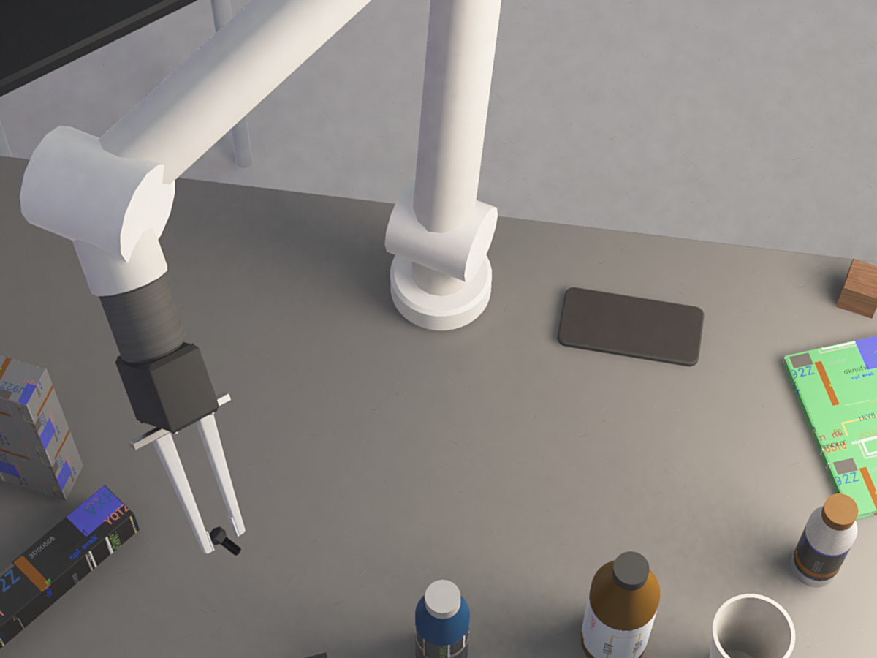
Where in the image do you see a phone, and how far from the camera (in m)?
(631, 327), 1.722 m

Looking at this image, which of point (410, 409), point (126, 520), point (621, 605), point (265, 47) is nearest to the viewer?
point (265, 47)

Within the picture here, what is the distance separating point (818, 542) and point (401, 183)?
1.432 m

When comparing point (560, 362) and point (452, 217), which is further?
point (560, 362)

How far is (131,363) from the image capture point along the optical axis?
130.5 cm

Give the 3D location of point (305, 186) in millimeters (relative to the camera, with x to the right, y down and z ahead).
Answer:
(-220, -236, 2816)

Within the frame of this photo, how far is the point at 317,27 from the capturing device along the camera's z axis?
1.277 metres

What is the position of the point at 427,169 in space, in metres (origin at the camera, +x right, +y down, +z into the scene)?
(-0.010, -0.147, 1.568)

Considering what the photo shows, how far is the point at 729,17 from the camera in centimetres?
301.5

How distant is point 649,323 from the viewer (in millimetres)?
1725

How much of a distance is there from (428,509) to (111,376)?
1.144 ft

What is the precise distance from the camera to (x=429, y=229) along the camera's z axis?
63.87 inches

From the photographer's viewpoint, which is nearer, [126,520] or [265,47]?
[265,47]

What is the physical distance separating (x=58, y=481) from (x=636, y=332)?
586mm

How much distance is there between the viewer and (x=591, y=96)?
9.578ft

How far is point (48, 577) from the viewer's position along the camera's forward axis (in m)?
1.545

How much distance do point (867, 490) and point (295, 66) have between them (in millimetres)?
710

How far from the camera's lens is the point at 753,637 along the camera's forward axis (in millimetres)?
1521

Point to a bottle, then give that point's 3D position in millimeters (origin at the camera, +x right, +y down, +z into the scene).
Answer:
[826,541], at (344, 188, 1508)
